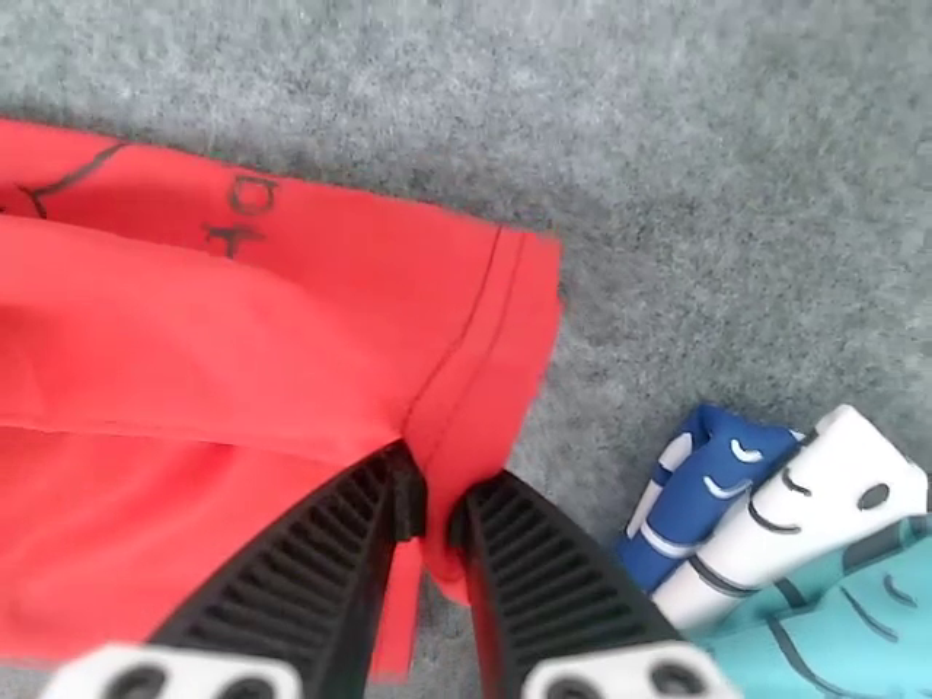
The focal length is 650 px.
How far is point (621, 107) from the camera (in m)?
0.200
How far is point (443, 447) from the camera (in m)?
0.134
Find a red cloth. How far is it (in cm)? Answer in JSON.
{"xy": [185, 389], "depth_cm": 16.9}
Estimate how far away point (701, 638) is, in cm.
20.1
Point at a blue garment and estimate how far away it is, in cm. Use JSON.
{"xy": [736, 452], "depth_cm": 20.5}
